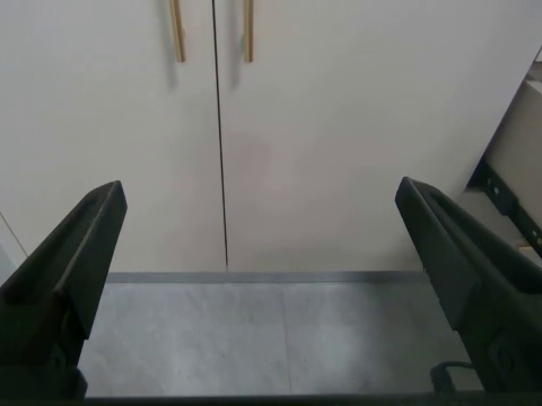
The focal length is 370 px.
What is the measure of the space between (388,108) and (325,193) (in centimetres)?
17.6

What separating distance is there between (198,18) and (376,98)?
266mm

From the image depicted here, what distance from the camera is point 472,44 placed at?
0.497m

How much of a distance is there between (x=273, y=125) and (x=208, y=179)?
5.77 inches

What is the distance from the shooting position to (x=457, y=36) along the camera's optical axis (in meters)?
0.487

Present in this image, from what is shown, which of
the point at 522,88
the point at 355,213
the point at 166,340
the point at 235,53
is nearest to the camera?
the point at 235,53

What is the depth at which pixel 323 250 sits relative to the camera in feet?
2.517

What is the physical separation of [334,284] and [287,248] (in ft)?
0.760

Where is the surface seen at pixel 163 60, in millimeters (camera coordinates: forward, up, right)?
(472, 187, -141)

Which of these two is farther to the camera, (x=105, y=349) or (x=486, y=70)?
(x=105, y=349)

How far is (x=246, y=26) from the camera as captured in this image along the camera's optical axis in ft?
1.407

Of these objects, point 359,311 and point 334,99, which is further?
point 359,311

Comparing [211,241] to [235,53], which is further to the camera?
[211,241]

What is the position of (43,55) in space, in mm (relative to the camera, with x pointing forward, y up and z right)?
(450, 191, -295)

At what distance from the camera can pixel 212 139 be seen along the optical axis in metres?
0.562

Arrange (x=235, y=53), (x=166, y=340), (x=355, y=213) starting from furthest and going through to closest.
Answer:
(x=166, y=340), (x=355, y=213), (x=235, y=53)

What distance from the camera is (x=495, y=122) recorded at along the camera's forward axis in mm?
582

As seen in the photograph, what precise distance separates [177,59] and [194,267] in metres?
0.462

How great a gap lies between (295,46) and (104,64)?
0.250 metres

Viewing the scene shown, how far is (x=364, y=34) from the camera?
1.555 feet

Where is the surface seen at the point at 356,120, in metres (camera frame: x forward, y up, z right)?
(0.560, 0.122, 0.124)

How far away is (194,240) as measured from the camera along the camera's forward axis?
71.8cm

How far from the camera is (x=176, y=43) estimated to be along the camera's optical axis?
42.7 centimetres
